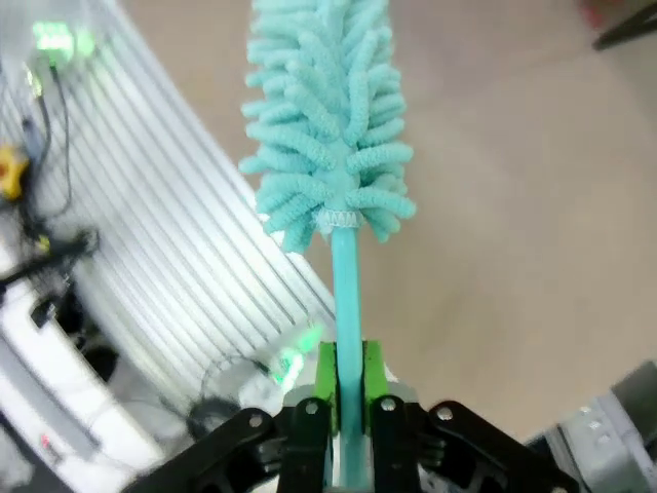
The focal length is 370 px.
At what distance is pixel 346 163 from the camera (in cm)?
11.8

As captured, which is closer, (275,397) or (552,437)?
(275,397)

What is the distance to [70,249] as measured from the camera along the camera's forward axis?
44.2 centimetres

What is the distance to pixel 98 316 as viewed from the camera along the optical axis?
64.5cm

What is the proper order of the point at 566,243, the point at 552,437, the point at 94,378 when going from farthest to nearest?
the point at 552,437, the point at 94,378, the point at 566,243

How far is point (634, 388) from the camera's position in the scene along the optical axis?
123.7 centimetres

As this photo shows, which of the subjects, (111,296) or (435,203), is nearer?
(435,203)

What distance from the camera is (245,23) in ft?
1.057

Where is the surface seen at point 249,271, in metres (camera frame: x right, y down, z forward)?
(-0.119, 0.025, 0.564)

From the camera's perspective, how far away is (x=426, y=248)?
1.217 feet

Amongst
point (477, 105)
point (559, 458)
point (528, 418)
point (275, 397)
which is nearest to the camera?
point (477, 105)

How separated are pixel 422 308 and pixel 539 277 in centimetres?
13.7

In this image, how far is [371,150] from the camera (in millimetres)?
117

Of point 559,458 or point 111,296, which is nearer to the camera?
point 111,296

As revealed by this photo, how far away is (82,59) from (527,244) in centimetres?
73.1

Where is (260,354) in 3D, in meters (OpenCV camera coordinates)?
(-0.112, 0.167, 0.601)

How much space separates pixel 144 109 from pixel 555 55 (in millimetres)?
565

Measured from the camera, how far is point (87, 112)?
0.518 meters

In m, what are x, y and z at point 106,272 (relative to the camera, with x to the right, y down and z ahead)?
(-0.414, 0.032, 0.611)

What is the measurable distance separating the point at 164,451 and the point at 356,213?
72.9cm

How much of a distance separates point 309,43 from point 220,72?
27.8 centimetres

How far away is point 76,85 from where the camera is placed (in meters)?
0.505

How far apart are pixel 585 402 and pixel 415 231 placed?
1.182ft
